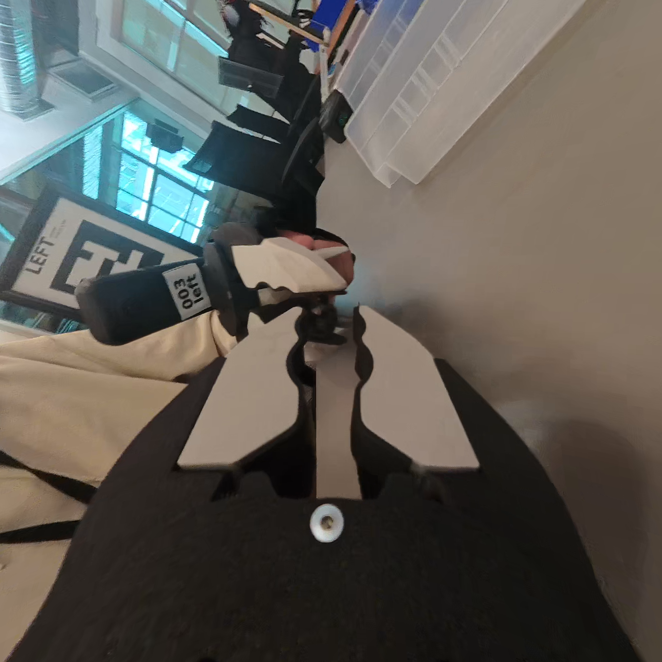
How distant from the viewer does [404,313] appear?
0.254 m

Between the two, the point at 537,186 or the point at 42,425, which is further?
the point at 42,425

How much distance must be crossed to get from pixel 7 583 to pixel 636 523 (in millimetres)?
463

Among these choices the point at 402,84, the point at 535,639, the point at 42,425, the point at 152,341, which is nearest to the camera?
the point at 535,639

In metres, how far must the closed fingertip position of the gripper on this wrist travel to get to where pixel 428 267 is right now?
0.145

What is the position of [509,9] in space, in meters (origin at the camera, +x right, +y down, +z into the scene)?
(0.133, -0.240, 0.207)

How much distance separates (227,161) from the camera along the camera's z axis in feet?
3.723

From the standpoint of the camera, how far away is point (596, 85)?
177 millimetres

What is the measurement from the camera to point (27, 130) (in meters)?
2.565

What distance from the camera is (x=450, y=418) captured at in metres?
0.073

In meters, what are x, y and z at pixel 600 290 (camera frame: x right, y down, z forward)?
(0.134, -0.020, 0.138)

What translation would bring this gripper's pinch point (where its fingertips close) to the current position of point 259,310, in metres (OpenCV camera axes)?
(-0.047, -0.004, 0.042)

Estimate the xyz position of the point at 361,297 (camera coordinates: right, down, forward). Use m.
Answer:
(0.036, -0.039, 0.327)

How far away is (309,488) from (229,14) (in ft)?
7.460

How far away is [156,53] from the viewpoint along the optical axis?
3.780 m

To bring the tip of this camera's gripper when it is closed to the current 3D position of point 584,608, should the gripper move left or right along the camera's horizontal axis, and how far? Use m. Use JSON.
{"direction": "right", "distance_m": 0.040}

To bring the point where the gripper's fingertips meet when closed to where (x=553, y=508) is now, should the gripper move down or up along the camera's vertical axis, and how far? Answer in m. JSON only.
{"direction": "down", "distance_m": 0.045}

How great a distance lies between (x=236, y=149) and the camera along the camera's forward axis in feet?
3.911

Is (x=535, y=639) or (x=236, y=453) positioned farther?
(x=236, y=453)

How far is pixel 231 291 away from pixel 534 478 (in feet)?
0.624

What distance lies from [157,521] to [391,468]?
0.050 meters

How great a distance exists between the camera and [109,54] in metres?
3.613

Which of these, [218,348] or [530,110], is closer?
[530,110]

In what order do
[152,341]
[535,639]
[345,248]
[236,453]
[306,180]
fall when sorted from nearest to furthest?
[535,639], [236,453], [345,248], [152,341], [306,180]

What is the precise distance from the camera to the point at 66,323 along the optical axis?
12.878 ft

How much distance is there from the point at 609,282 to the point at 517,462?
0.428 ft

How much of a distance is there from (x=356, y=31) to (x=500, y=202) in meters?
1.431
